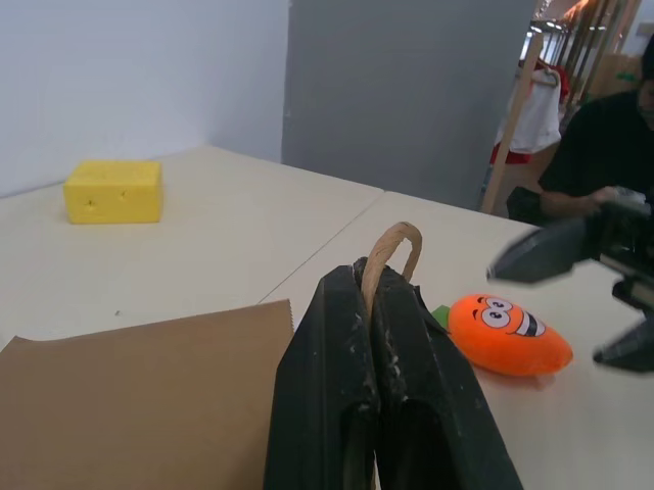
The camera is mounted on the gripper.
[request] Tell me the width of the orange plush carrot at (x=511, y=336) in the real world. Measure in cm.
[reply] 5.6 cm
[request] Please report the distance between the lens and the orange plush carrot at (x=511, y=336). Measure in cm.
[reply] 29.8 cm
